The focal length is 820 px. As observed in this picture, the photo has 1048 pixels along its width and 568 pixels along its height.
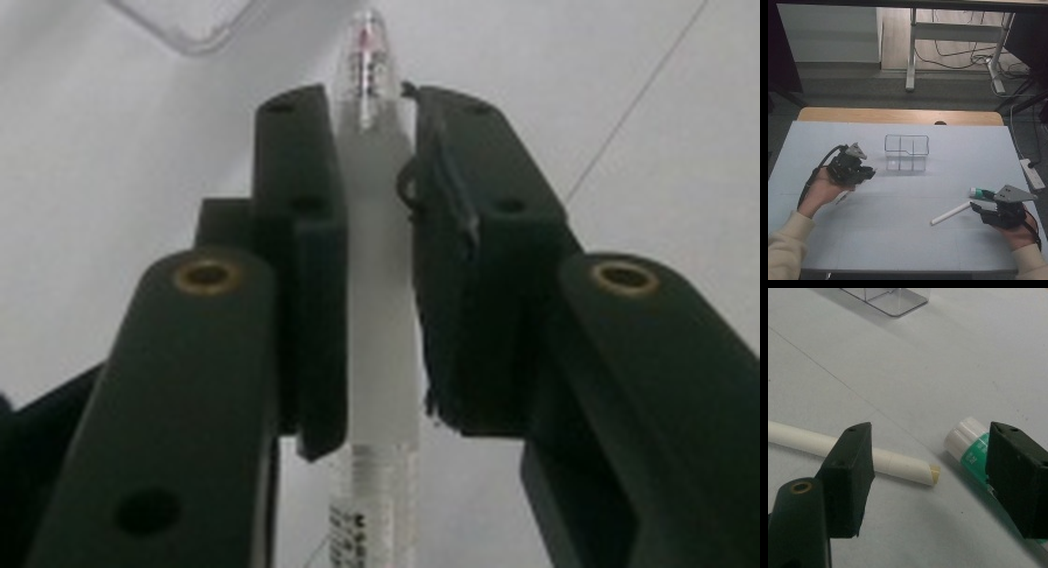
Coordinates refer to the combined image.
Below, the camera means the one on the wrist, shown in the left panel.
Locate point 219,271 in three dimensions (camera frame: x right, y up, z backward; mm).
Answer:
(-16, 1, -79)

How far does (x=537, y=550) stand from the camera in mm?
178

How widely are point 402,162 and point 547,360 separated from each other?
3.1 cm

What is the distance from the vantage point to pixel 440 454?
0.594 feet

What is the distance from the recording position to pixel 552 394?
0.082 m

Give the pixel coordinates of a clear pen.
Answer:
(375,327)

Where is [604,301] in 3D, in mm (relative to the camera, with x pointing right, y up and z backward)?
(20, -1, -77)

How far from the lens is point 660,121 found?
208 mm

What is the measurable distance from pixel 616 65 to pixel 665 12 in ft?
0.071

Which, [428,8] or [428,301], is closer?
[428,301]

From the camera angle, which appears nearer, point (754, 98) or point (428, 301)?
point (428, 301)

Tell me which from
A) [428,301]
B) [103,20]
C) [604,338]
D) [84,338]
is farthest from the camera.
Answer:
[103,20]

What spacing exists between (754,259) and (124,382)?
0.175 meters

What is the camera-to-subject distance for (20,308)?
18.1cm

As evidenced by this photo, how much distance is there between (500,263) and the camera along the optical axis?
8.2 centimetres

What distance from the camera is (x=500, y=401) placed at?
0.089 meters

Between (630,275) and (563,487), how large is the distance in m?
0.022

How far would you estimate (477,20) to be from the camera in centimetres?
21.1
